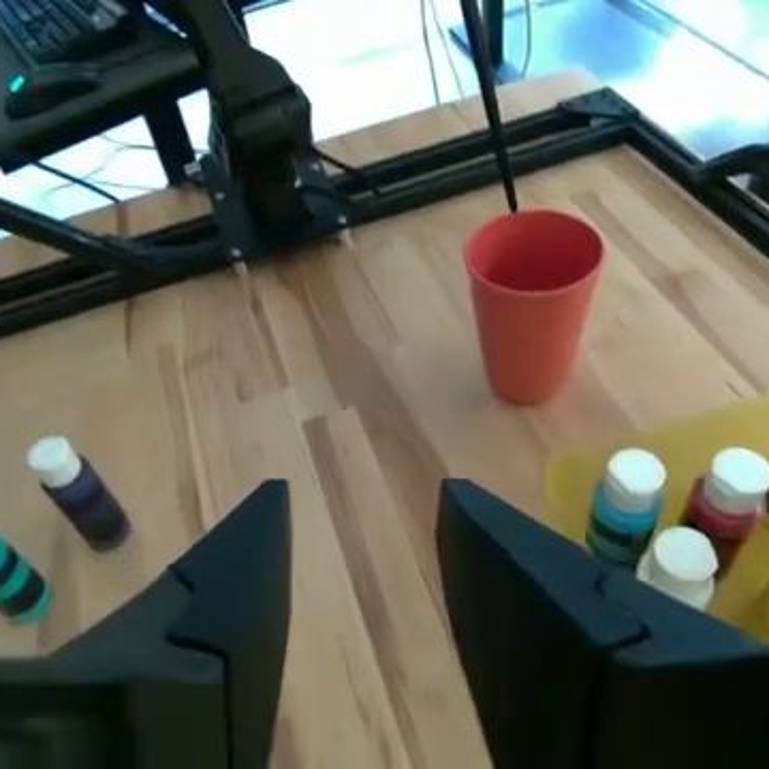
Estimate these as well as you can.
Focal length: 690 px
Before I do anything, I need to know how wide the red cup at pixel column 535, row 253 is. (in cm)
6.9 centimetres

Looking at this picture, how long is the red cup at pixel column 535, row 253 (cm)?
13.5 centimetres

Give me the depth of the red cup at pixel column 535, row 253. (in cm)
48.0 centimetres

